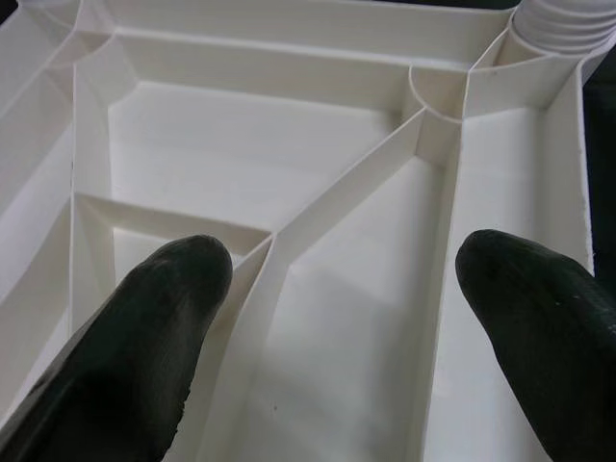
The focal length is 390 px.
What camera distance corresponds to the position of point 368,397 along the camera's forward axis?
0.525 feet

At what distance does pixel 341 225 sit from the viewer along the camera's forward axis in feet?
0.67

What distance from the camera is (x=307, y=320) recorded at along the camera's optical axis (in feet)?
0.59

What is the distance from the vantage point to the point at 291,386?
0.17m

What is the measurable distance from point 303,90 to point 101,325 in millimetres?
213

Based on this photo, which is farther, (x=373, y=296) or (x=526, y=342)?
(x=373, y=296)

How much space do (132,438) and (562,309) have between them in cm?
7.2

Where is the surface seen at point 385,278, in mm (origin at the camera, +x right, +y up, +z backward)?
(35, -23, -186)

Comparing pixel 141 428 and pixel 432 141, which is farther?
pixel 432 141

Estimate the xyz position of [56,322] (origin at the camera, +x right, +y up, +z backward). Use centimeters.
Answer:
(-12.4, -4.5, -18.8)

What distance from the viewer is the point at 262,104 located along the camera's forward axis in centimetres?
25.3

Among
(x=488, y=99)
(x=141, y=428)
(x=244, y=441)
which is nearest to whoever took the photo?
(x=141, y=428)

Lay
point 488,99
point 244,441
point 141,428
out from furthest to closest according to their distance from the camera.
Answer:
point 488,99
point 244,441
point 141,428

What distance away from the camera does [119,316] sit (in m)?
0.06

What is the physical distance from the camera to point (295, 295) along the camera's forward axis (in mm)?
189

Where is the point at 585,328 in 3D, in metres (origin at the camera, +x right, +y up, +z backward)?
(0.043, -0.015, -0.060)

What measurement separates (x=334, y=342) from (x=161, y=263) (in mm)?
112

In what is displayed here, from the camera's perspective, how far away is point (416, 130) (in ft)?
0.68

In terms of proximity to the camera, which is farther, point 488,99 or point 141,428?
point 488,99

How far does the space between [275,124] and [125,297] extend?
193 millimetres

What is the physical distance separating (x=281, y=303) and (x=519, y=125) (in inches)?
6.40

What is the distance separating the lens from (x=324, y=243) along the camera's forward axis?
201mm

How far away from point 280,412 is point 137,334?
0.12m
